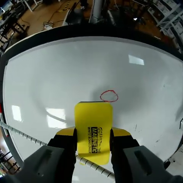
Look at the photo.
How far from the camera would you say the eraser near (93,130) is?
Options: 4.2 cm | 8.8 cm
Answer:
8.8 cm
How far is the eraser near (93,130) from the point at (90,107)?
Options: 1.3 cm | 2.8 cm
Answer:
2.8 cm
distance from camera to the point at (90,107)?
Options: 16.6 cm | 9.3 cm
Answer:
9.3 cm
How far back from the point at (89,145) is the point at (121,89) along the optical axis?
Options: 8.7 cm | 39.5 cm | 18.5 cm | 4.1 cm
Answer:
8.7 cm
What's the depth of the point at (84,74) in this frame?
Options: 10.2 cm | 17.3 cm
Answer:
17.3 cm
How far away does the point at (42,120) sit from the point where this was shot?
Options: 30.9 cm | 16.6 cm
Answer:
16.6 cm
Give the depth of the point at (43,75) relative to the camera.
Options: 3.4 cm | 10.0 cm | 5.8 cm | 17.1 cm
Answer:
17.1 cm
